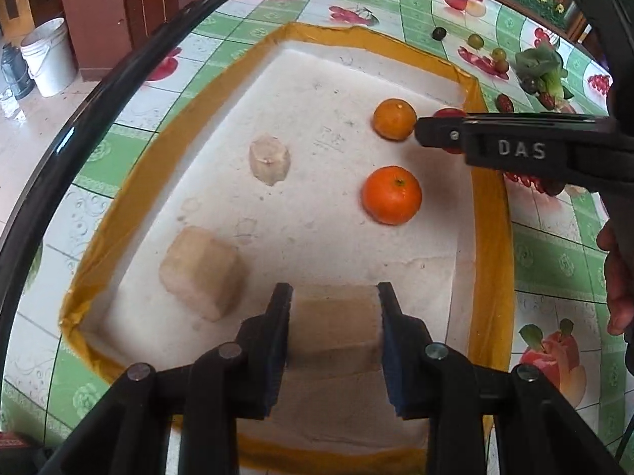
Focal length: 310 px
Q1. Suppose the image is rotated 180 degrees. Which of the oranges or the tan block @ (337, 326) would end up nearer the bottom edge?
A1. the oranges

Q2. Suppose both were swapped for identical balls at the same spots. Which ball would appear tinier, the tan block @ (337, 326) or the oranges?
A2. the oranges

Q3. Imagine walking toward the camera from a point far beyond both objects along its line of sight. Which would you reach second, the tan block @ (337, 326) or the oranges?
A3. the tan block

